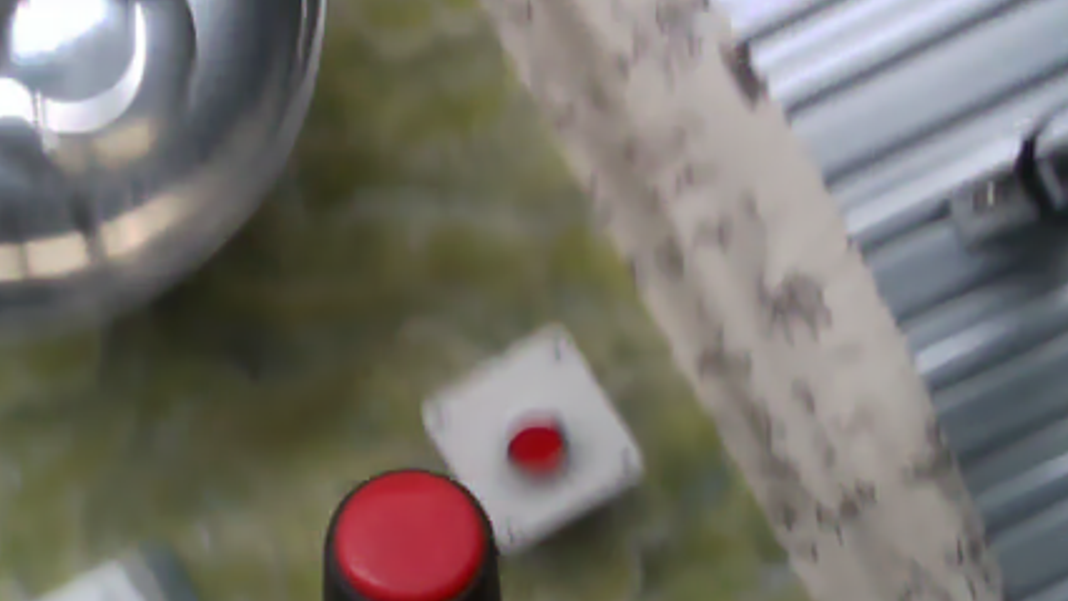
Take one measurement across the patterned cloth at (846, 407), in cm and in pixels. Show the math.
True span ≈ 9.9 cm
Endpoints: (739, 467), (915, 369)
Span in the image = √((915 − 739)² + (467 − 369)²) = 201 px
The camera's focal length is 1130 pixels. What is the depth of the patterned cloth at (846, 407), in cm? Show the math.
Distance = focal length × true span ÷ span in the image = 1130 × 9.9 ÷ 201 = 55.7 cm
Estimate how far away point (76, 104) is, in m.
0.548
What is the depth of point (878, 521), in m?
0.572
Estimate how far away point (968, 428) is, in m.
0.575
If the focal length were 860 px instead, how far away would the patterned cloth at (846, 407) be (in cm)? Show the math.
Distance = focal length × true span ÷ span in the image = 860 × 9.9 ÷ 201 = 42.4 cm
